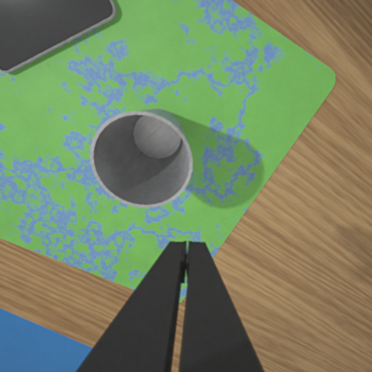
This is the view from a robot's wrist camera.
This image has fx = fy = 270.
fingertip-nearest of the cup at pixel (142, 158), the phone at pixel (31, 26): the cup
